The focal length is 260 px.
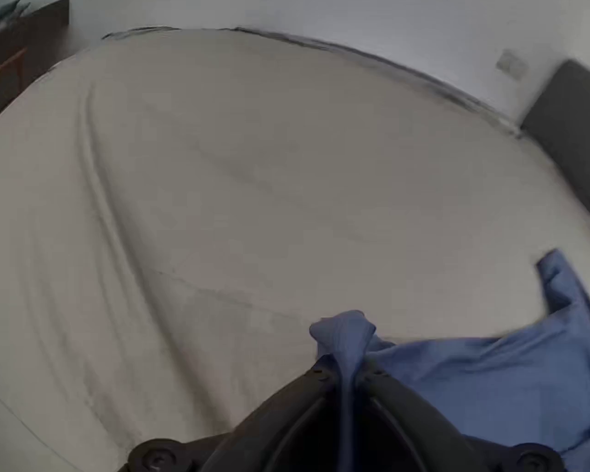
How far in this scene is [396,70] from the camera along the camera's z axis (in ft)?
2.755

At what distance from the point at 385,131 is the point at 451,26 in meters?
0.790

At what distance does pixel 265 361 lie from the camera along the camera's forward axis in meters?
0.185

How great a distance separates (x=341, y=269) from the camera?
0.816ft

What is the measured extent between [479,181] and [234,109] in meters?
0.489

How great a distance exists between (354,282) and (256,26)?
102.9 cm

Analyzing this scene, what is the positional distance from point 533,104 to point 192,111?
4.946ft

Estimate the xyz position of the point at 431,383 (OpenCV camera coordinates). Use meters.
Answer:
(0.110, 0.125, 0.174)

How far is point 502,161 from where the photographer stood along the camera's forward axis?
1.836ft

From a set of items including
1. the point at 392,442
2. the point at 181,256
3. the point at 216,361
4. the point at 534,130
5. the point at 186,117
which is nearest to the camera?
the point at 392,442

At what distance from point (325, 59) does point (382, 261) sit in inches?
27.51

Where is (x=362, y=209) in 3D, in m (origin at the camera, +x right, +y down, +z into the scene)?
(0.081, -0.032, 0.305)

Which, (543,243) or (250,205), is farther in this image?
(543,243)

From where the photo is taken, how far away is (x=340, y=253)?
26.1 centimetres

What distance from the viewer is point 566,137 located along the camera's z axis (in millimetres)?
663

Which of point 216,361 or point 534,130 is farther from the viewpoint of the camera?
point 534,130

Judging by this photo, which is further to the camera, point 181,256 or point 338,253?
point 338,253

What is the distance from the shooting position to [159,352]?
17.1 centimetres

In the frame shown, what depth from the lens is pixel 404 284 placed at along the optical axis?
25.2cm

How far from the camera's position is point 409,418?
2.13 inches

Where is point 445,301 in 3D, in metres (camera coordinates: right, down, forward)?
(0.163, 0.073, 0.248)

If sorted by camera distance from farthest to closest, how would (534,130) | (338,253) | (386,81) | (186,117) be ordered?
(534,130) > (386,81) > (186,117) > (338,253)

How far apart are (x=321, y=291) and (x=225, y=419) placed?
5.31 inches
